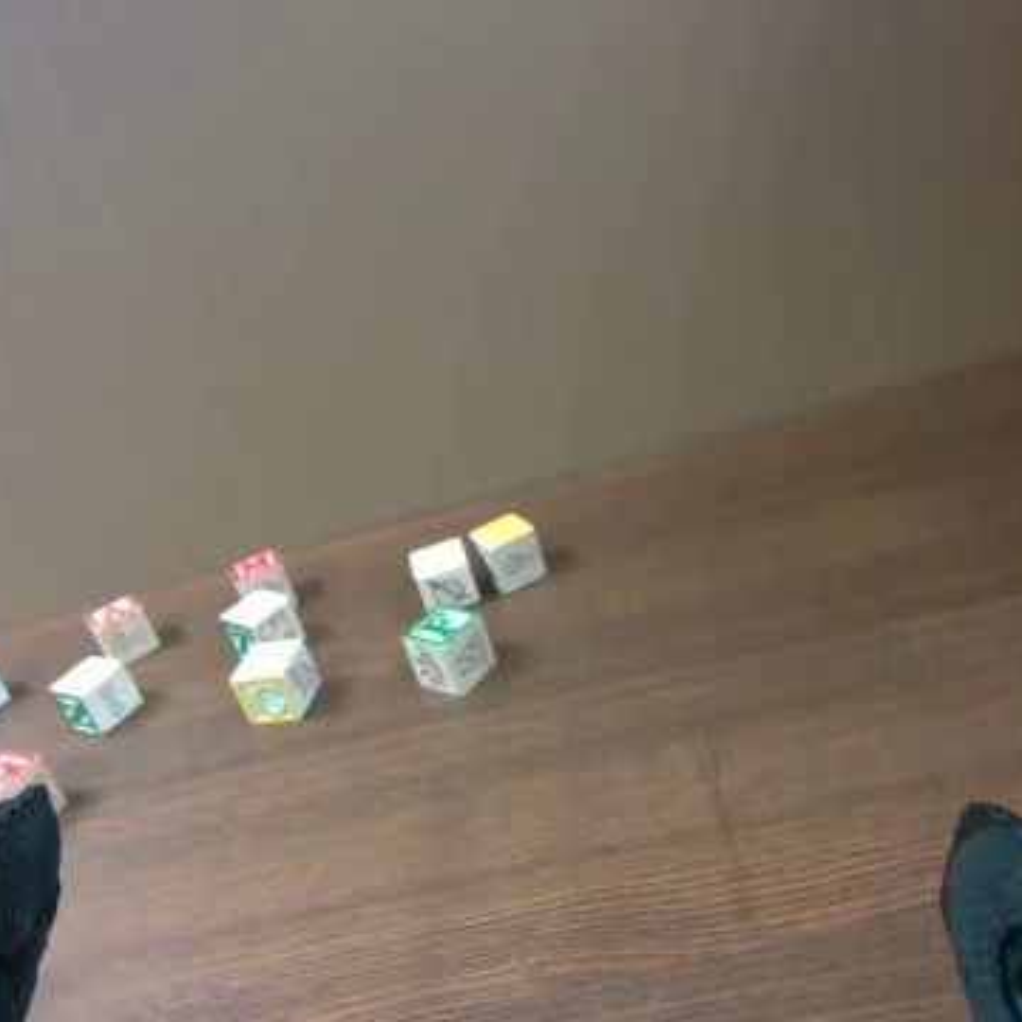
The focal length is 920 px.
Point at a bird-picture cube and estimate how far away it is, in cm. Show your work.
Location: (97, 694)
Opposite edges: (67, 717), (126, 673)
Apparent size = sqrt((126 - 67)^2 + (717 - 673)^2) = 74 px
Physical size ≈ 3.8 cm
Depth = focal length * physical size / apparent size = 920 * 3.8 / 74 = 47.2 cm
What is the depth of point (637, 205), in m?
0.564
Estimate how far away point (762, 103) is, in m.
0.545
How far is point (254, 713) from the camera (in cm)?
46.4
